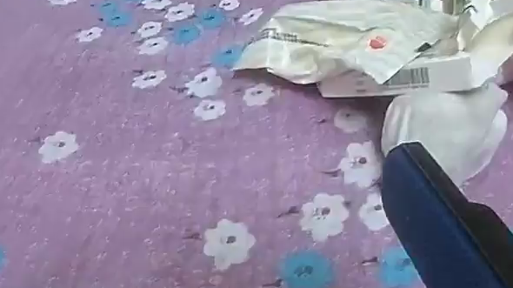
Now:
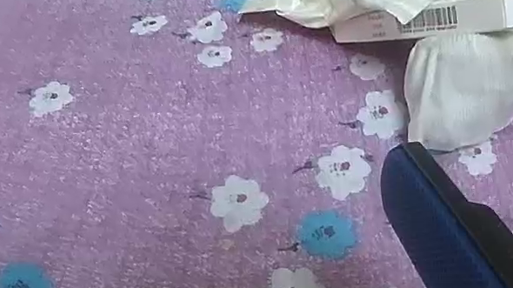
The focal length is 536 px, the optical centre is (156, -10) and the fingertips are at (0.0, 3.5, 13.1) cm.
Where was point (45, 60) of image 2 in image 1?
[52, 110]
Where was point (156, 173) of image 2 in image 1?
[153, 216]
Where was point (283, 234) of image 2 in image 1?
[268, 271]
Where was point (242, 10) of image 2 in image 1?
[235, 66]
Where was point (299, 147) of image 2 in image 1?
[284, 194]
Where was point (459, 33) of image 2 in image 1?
[430, 92]
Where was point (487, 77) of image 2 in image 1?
[455, 132]
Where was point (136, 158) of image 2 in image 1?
[135, 203]
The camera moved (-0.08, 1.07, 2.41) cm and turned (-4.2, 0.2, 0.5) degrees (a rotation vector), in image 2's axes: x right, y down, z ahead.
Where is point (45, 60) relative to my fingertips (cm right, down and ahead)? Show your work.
In image 1: (52, 110)
Lens distortion: too large to triangulate
Depth ≈ 29.4 cm
Right of the camera = (x - centre x) * depth / focal length = (45 - 156) * 29.4 / 536 = -6.1 cm
Down from the camera = (y - centre y) * depth / focal length = (60 - (-10)) * 29.4 / 536 = 3.8 cm
From the fingertips = (right, down, depth) - fingertips = (-6.1, 3.8, 29.4) - (0.0, 3.5, 13.1) = (-6.1, 0.3, 16.3) cm
Is that point where the fingertips would close? no
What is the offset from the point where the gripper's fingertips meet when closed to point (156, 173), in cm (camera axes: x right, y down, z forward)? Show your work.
In image 1: (153, 216)
Lens distortion: too large to triangulate
Depth ≈ 21.5 cm
Right of the camera ≈ 0.0 cm
Down from the camera ≈ 7.7 cm
From the fingertips = (right, down, depth) - fingertips = (0.0, 7.7, 21.5) - (0.0, 3.5, 13.1) = (0.0, 4.2, 8.4) cm
Is that point where the fingertips would close? no
